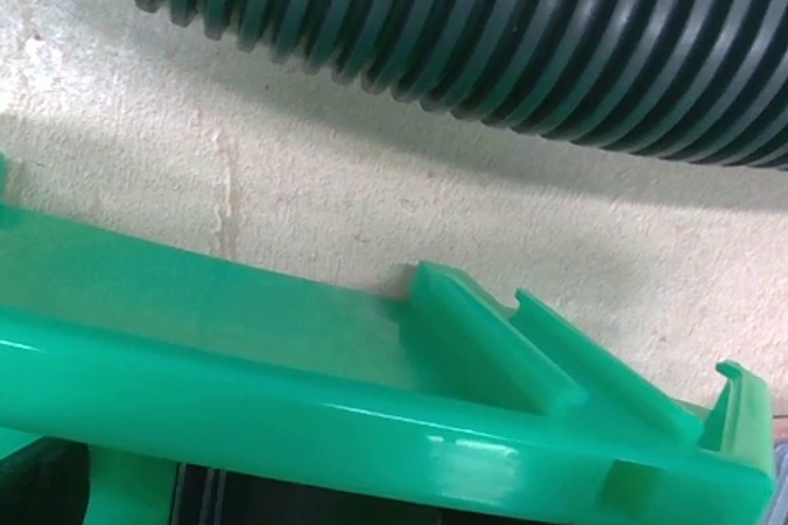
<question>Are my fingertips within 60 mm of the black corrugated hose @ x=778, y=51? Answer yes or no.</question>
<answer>No</answer>
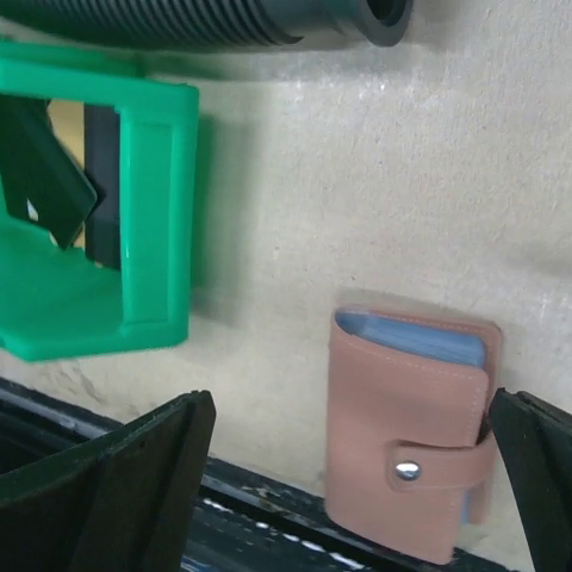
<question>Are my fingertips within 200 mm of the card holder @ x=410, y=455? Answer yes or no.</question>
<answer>Yes</answer>
